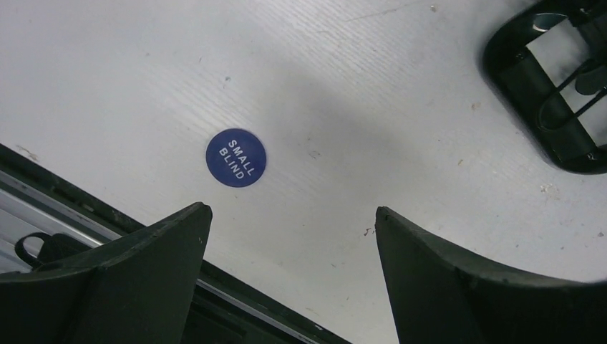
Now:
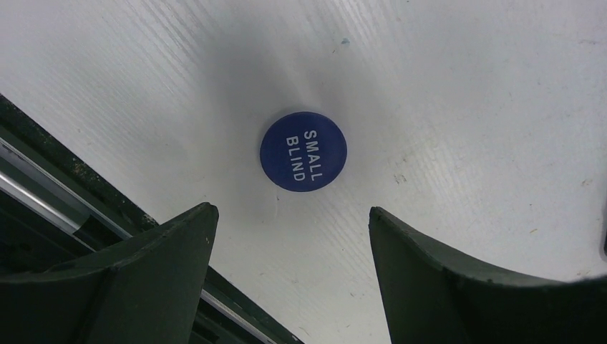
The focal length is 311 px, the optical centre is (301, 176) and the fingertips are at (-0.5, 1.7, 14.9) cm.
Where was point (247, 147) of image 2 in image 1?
[198, 165]
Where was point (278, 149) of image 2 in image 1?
[217, 160]
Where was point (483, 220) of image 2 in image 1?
[406, 166]
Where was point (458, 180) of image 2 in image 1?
[361, 140]
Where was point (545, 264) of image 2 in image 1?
[498, 189]
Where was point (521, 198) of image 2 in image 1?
[426, 137]
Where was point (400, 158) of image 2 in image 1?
[305, 139]
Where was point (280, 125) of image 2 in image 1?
[212, 144]
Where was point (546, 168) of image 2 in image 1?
[429, 106]
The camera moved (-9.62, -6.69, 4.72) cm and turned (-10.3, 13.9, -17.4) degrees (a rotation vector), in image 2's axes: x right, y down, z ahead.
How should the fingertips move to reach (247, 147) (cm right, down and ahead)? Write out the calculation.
Same point in image 1: (198, 165)
Lens distortion: small
With the camera's turn undone = (198, 165) rotated by (10.3, -13.9, 17.4) degrees = (120, 56)
Disparity in x = 120 − 247 = -127 px
Pixels from centre = 120 − 301 = -181 px
Depth = (focal length × move right − pixels from centre × move ahead) ÷ disparity = (311 × (-9.62) − (-181) × 4.72) ÷ (-127) = (-2991.82 − (-854.32)) ÷ (-127) = -2137.5 ÷ (-127) = 16.8 cm
Right of the camera = (x − centre x) × depth ÷ focal length = (247 − 301) × 16.8 ÷ 311 = -2.9 cm
Down from the camera = (y − centre y) × depth ÷ focal length = (147 − 176) × 16.8 ÷ 311 = -1.6 cm
From the fingertips = (right, down, depth) − fingertips = (-2.9, -1.6, 16.8) − (-0.5, 1.7, 14.9) = (-2.4, -3.3, 1.9) cm
Between the fingers? no
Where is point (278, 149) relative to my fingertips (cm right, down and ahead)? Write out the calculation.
Same point in image 1: (217, 160)
Lens distortion: small
With the camera's turn undone = (217, 160) rotated by (10.3, -13.9, 17.4) degrees = (144, 58)
Disparity in x = 144 − 278 = -134 px
Pixels from centre = 144 − 301 = -157 px
Depth = (focal length × move right − pixels from centre × move ahead) ÷ disparity = (311 × (-9.62) − (-157) × 4.72) ÷ (-134) = (-2991.82 − (-741.04)) ÷ (-134) = -2250.78 ÷ (-134) = 16.8 cm
Right of the camera = (x − centre x) × depth ÷ focal length = (278 − 301) × 16.8 ÷ 311 = -1.2 cm
Down from the camera = (y − centre y) × depth ÷ focal length = (149 − 176) × 16.8 ÷ 311 = -1.5 cm
From the fingertips = (right, down, depth) − fingertips = (-1.2, -1.5, 16.8) − (-0.5, 1.7, 14.9) = (-0.7, -3.2, 1.9) cm
Between the fingers? no
